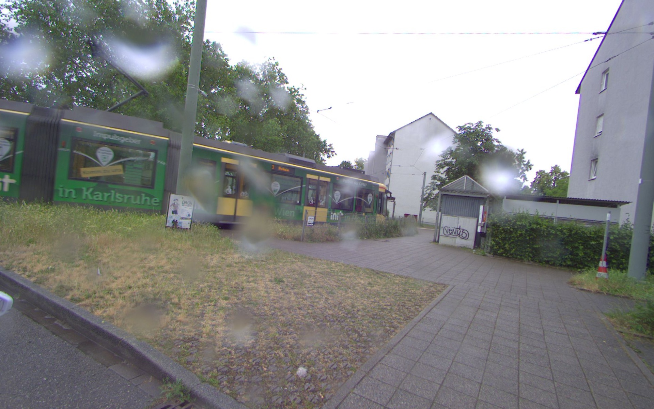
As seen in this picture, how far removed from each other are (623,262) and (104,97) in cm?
3474

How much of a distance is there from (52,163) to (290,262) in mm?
8143

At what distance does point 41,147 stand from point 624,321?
47.4 ft

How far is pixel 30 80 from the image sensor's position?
25.8m

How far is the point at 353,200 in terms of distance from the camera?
58.7ft

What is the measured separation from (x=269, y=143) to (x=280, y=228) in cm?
2168

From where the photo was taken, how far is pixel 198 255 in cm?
730

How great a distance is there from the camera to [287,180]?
1504 centimetres

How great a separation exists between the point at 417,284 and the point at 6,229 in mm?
8057

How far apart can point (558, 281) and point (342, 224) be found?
25.5ft

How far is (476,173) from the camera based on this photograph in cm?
3817

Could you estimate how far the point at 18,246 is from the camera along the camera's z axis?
599cm

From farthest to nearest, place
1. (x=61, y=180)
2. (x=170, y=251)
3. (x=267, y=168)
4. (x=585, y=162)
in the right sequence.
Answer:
(x=585, y=162)
(x=267, y=168)
(x=61, y=180)
(x=170, y=251)

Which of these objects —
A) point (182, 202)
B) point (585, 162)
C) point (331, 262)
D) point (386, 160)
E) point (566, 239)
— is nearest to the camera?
point (331, 262)

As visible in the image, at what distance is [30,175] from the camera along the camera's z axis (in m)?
9.88

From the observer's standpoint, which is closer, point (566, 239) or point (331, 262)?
point (331, 262)

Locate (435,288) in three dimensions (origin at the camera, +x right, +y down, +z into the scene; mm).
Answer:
(2130, 1432, 6710)

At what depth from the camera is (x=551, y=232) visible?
1147cm

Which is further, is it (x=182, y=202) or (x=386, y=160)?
(x=386, y=160)

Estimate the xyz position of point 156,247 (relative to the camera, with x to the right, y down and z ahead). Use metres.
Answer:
(-3.79, 0.72, 7.41)

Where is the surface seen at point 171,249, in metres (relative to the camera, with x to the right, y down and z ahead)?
(-3.51, 0.77, 7.52)

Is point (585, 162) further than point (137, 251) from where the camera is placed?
Yes

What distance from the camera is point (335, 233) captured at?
45.2ft
